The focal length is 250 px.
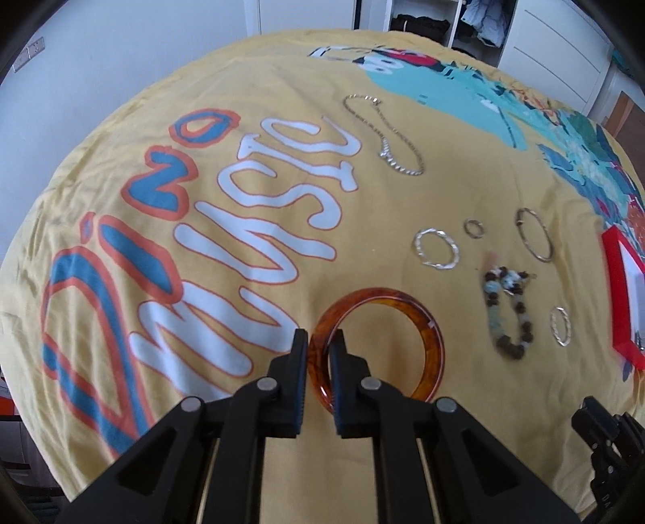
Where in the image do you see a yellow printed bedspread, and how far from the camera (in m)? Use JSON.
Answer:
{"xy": [363, 210], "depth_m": 0.189}

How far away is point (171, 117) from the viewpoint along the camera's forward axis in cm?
26.2

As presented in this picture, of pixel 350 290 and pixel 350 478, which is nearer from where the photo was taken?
pixel 350 478

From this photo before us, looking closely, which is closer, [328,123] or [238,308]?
[238,308]

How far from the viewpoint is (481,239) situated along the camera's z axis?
0.186 meters

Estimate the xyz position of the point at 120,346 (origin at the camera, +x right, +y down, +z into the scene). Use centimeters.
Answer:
(-13.6, 5.1, 12.3)

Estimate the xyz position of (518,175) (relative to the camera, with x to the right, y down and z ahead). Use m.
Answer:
(0.263, -0.127, 0.229)

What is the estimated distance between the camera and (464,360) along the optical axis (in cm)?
13.8

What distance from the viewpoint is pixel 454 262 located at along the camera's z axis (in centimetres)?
17.4

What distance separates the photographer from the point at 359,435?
0.217ft

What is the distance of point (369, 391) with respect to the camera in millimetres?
74

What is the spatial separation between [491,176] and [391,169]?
0.133m

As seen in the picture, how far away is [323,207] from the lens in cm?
18.7

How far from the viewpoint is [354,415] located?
0.223 ft

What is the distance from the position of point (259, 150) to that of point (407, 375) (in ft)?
0.732

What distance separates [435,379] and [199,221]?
0.615ft

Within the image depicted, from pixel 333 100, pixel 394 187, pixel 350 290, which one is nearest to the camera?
pixel 350 290

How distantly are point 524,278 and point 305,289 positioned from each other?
19.5 cm

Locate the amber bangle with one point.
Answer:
[427, 331]
